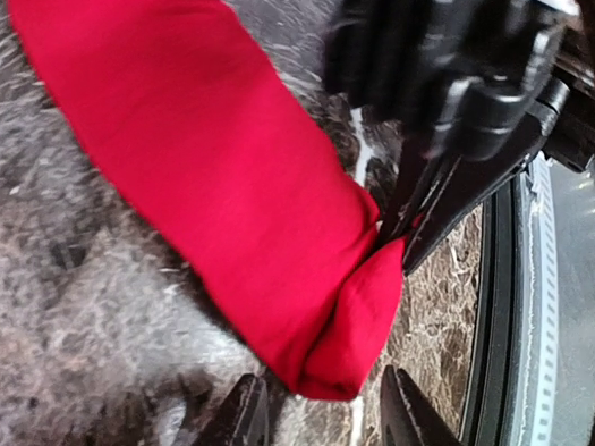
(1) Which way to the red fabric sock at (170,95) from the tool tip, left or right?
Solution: left
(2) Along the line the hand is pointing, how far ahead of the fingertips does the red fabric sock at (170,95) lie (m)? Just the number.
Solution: 0.054
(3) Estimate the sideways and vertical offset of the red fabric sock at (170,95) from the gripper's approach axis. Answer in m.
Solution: left 0.048; up 0.062
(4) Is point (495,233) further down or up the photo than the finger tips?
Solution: up
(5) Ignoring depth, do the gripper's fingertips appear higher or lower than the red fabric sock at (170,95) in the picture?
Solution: lower
